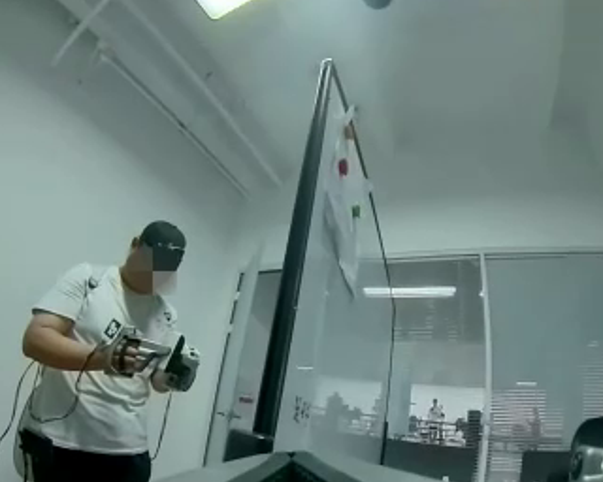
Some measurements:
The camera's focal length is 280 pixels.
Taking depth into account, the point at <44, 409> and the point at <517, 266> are 2.56 metres apart.
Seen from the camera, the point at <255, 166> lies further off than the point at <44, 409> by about 2.56 metres.
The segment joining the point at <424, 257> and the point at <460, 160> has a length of 1.02 metres.
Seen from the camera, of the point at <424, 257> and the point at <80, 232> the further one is the point at <424, 257>.
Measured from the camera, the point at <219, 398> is 2.14 metres away.
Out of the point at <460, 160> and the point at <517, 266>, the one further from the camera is the point at <460, 160>.
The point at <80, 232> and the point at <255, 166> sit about 1.81 metres from each other.
